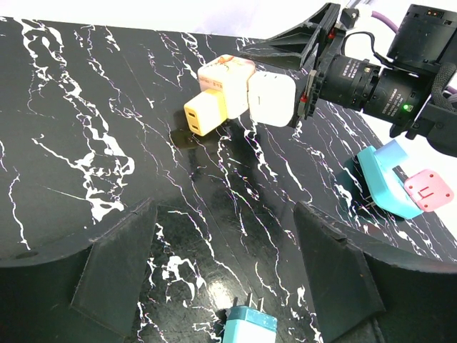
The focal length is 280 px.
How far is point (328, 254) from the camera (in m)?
0.10
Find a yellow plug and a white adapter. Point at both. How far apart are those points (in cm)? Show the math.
Yellow plug: at (205, 110), depth ≈ 32.1 cm
White adapter: at (270, 89), depth ≈ 33.6 cm
Offset in the image plane ≈ 8.2 cm
Depth offset = 33.6 − 32.1 = 1.5 cm
Total distance = √(offset in the image plane² + depth offset²) = √(8.2² + 1.5²) = 8.3 cm
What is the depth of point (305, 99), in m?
0.34
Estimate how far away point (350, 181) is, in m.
0.48
